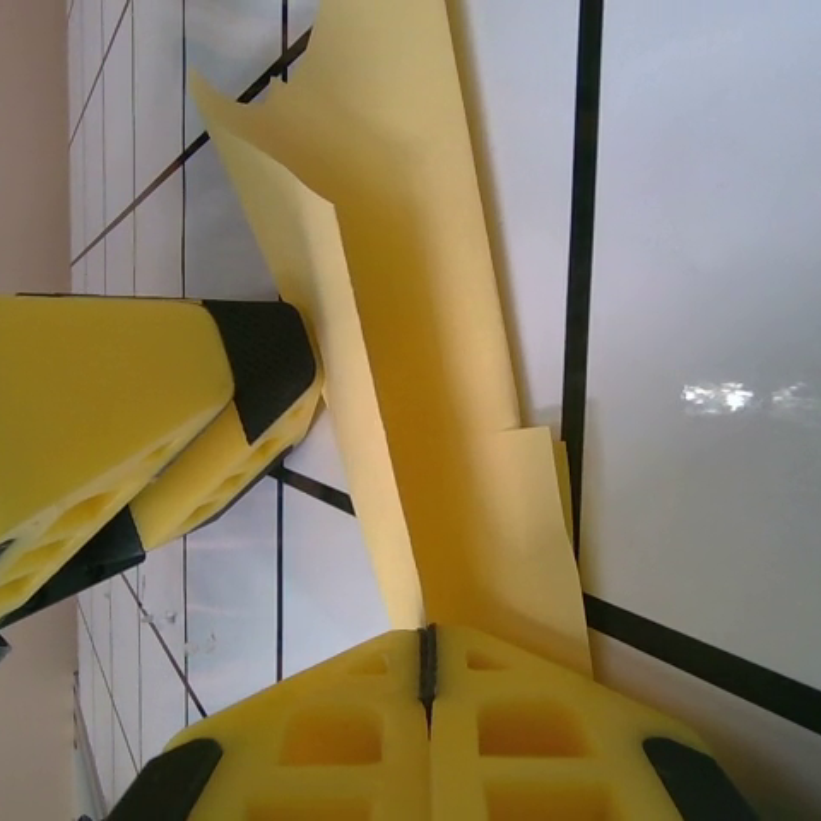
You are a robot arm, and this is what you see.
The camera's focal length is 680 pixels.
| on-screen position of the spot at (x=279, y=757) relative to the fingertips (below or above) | Below. |
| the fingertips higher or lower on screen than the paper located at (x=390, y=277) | Lower. |
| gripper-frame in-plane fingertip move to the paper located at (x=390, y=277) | Left by 0.01 metres, then up by 0.04 metres. |
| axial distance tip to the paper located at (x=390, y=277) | 0.04 metres. |
